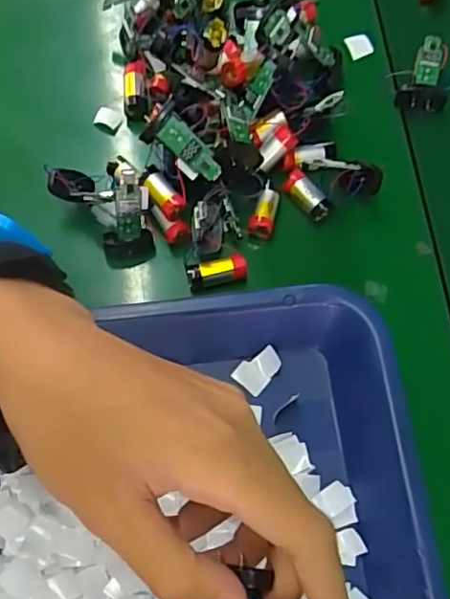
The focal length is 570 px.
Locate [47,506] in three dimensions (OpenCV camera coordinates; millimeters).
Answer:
(-99, 115, 297)

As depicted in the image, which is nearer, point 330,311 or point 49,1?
point 330,311

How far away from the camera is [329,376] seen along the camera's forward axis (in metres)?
0.339

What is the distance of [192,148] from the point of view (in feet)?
1.158

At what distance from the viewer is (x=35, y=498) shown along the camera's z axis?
0.975ft

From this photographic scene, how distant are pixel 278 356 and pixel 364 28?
0.892 feet

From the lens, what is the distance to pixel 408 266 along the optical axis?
1.272 feet

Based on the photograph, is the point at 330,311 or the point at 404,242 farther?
the point at 404,242

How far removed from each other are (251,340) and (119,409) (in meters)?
0.172

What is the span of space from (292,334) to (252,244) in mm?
82

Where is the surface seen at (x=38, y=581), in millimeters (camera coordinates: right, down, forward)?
(-99, 149, 278)

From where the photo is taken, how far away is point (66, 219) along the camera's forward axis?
40.8 cm

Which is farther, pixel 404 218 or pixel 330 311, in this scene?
pixel 404 218

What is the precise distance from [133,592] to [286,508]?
16.0 cm

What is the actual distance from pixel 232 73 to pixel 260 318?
0.162 meters

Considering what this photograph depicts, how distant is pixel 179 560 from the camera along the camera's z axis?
0.175 m

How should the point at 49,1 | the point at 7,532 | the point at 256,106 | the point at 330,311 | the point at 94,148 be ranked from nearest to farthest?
the point at 7,532, the point at 330,311, the point at 256,106, the point at 94,148, the point at 49,1

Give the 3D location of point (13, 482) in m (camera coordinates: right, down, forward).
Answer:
(-0.118, 0.102, 0.298)

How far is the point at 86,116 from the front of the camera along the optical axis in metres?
0.422

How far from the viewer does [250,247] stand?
15.53 inches

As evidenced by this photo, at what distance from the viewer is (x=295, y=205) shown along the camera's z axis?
1.280ft

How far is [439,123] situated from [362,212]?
102mm

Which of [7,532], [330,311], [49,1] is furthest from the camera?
[49,1]
